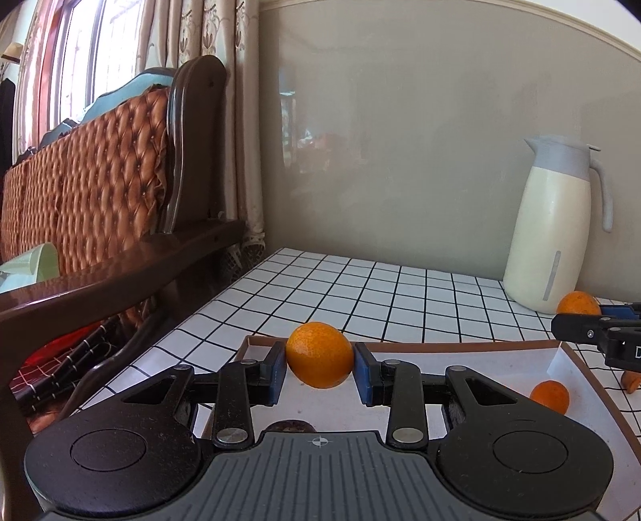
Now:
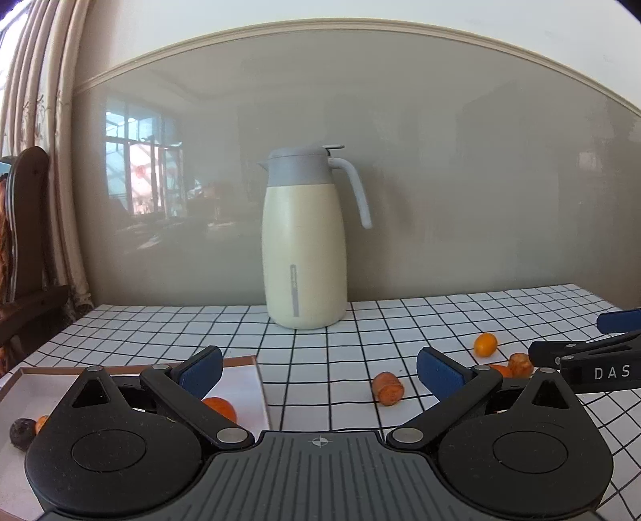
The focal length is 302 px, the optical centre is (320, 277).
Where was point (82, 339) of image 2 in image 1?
[286, 290]
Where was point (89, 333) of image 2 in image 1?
[292, 283]
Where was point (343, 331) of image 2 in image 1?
hidden
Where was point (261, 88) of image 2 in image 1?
[506, 60]
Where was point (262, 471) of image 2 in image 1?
on the gripper
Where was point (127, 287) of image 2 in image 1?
[320, 233]
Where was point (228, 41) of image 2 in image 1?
[465, 0]
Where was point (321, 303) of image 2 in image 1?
[563, 290]
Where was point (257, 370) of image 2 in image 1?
[573, 354]
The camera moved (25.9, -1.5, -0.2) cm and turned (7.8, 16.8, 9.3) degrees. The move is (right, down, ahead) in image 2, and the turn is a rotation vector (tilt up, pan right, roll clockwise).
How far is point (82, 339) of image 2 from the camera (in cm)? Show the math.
Same point in image 1: (286, 290)
Lens distortion: too large to triangulate
Depth by eye ≈ 40.3 cm
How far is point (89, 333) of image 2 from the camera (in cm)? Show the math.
Same point in image 1: (292, 283)
Lens distortion: too large to triangulate
Depth by eye ≈ 42.8 cm
